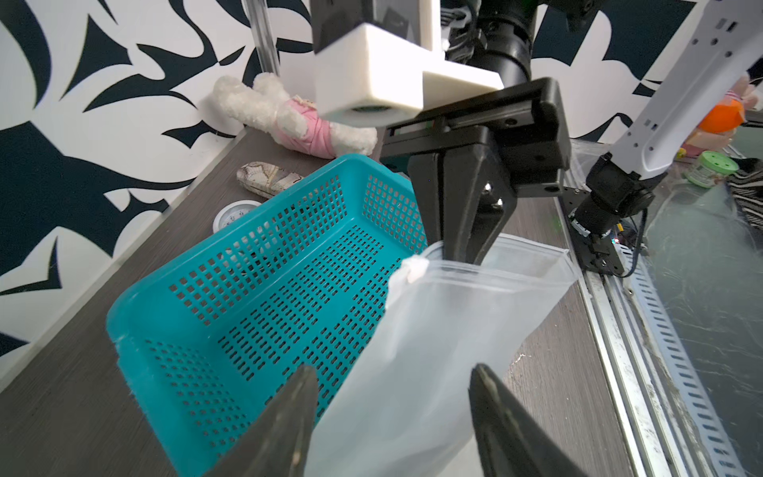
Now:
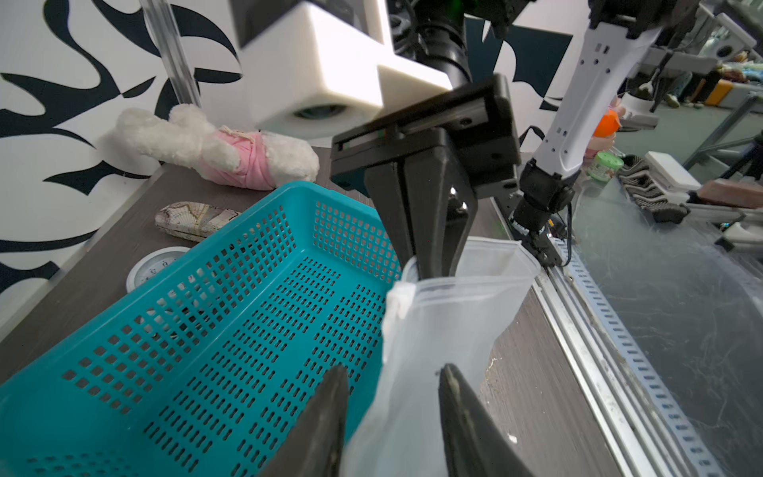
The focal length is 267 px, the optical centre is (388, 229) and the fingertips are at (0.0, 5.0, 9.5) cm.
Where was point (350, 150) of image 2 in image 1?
[400, 136]
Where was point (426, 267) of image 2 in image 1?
[450, 252]
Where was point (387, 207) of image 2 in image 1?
[423, 194]
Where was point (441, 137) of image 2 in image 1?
[482, 135]
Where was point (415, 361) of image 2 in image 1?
[423, 331]
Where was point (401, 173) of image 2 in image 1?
[440, 164]
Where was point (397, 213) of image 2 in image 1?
[432, 200]
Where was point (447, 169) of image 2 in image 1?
[483, 166]
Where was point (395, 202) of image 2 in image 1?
[431, 190]
